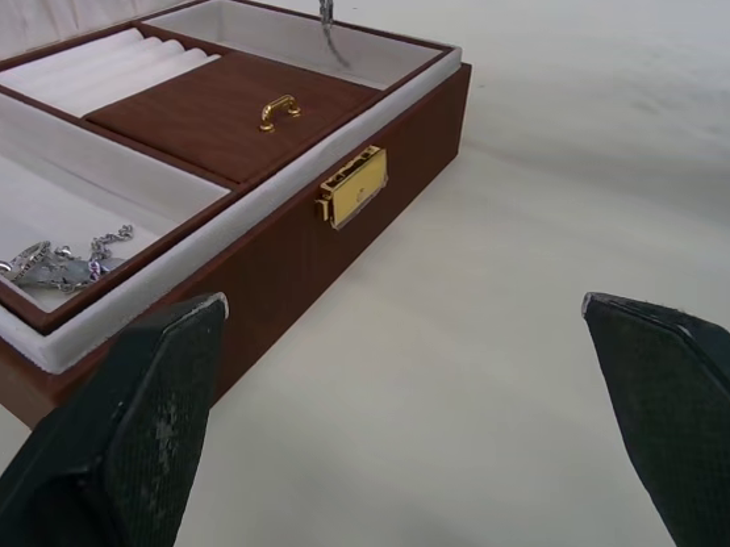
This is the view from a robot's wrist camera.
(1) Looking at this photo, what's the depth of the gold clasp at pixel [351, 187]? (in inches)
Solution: about 6.8 inches
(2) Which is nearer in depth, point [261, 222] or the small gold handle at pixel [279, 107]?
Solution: point [261, 222]
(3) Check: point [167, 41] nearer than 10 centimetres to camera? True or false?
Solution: false
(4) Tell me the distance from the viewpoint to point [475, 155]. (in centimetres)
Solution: about 27.7 centimetres
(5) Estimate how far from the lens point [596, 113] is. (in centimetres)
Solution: about 31.9 centimetres
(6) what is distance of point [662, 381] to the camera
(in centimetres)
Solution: about 7.6 centimetres
